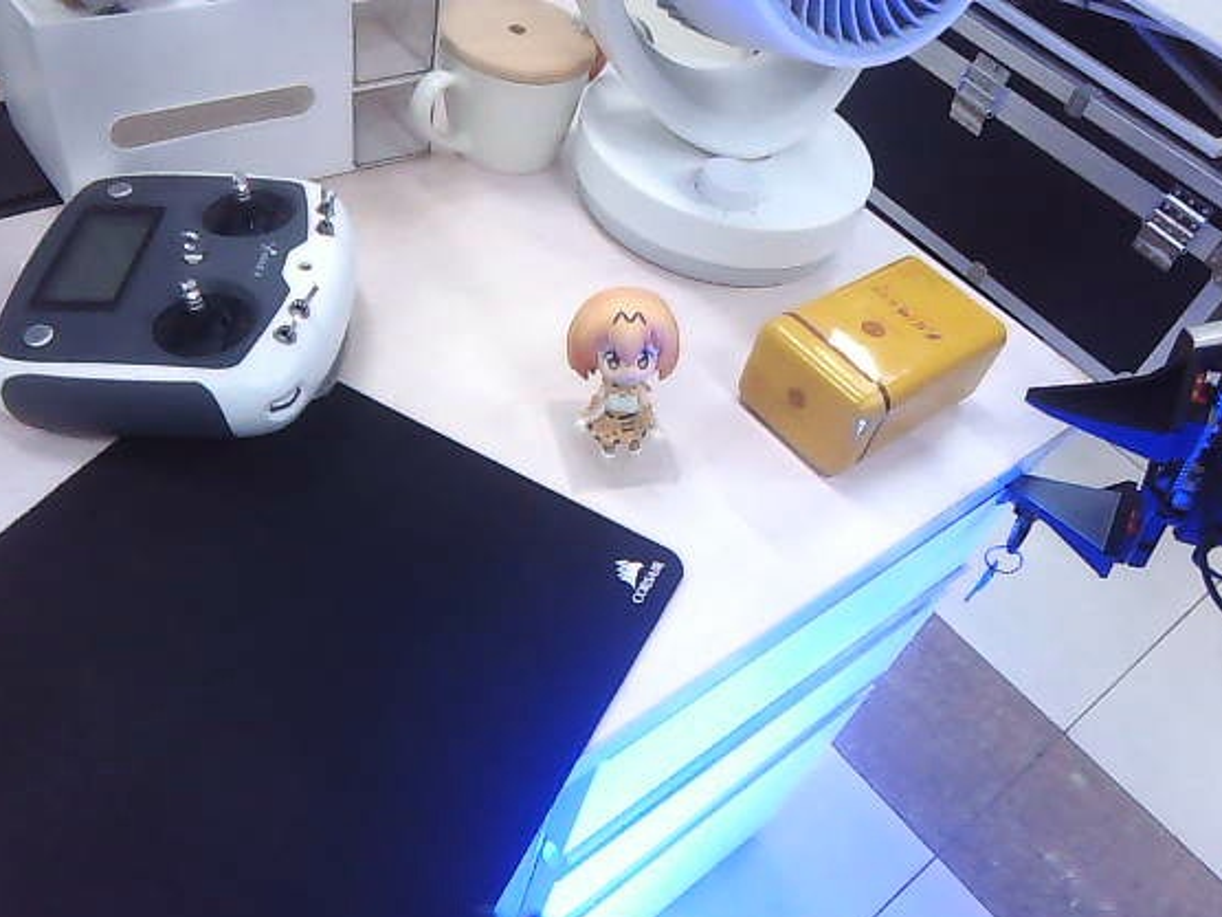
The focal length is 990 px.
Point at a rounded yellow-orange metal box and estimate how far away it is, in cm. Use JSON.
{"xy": [871, 359], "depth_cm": 54.2}
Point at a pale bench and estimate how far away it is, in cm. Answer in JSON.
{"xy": [480, 308], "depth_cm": 60.2}
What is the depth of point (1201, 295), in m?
1.563
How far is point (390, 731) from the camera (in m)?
0.418
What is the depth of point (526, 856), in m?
0.405
